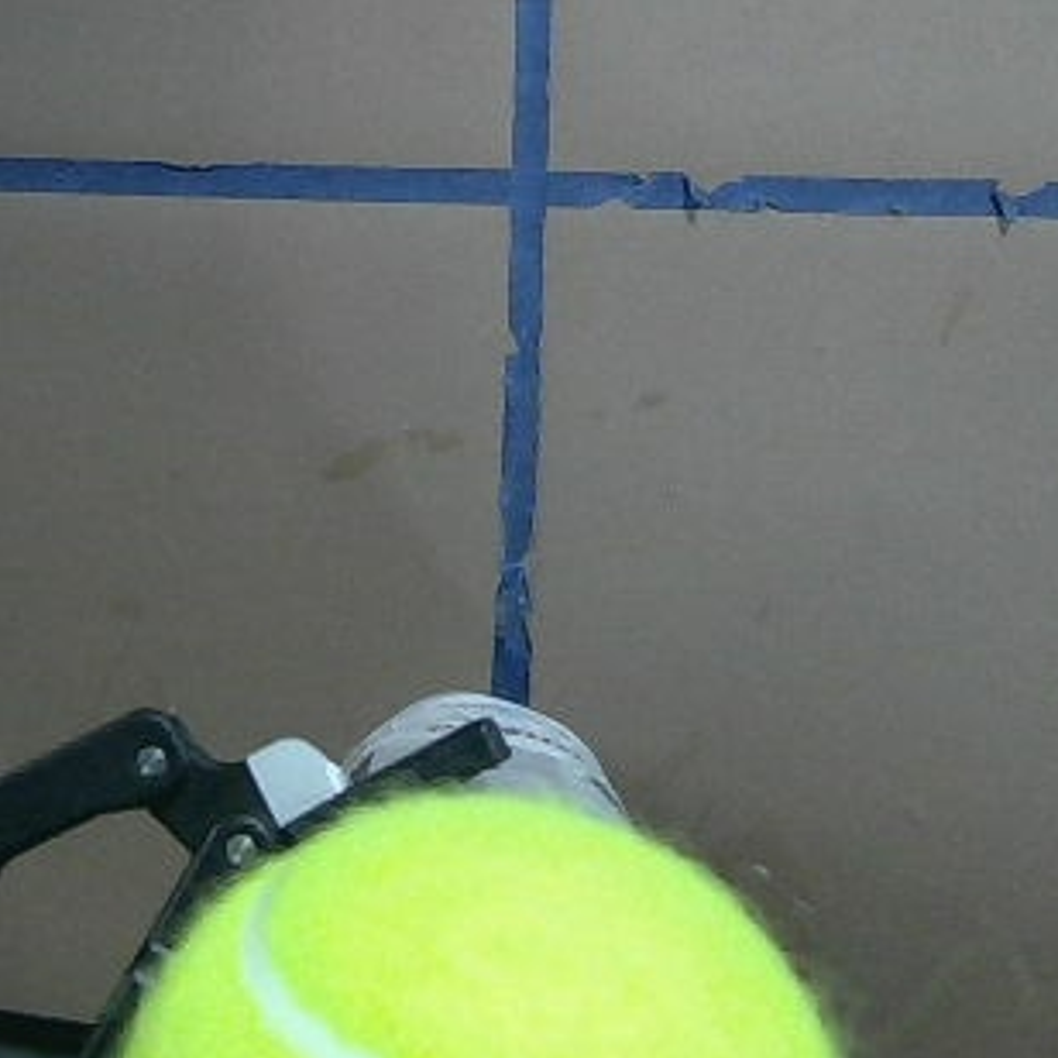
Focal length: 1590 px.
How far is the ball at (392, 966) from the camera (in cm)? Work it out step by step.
Actual size ≈ 5.8 cm
Endpoints: (166, 966), (791, 966)
Size in pixels = 791 - 166 = 625 px
Depth = focal length · actual size / size in pixels = 1590 · 5.8 / 625 = 14.8 cm
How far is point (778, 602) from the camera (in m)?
0.43
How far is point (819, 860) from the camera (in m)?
0.42
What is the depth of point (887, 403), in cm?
42.7
